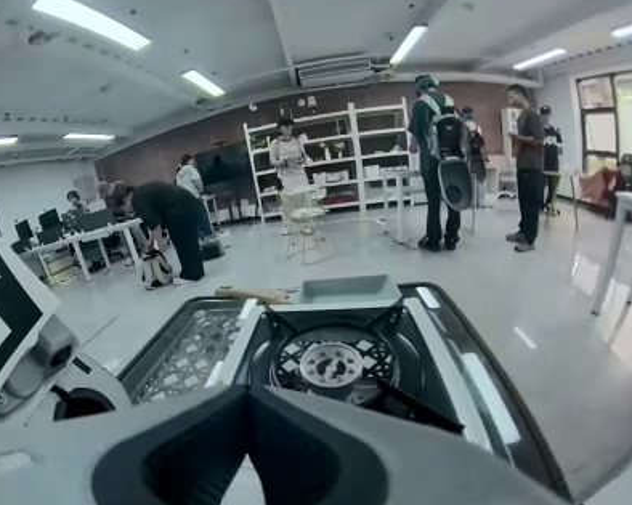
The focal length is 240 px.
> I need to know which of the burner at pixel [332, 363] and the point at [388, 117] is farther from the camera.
the point at [388, 117]
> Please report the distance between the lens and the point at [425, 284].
0.6 m
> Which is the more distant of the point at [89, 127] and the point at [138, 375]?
the point at [89, 127]
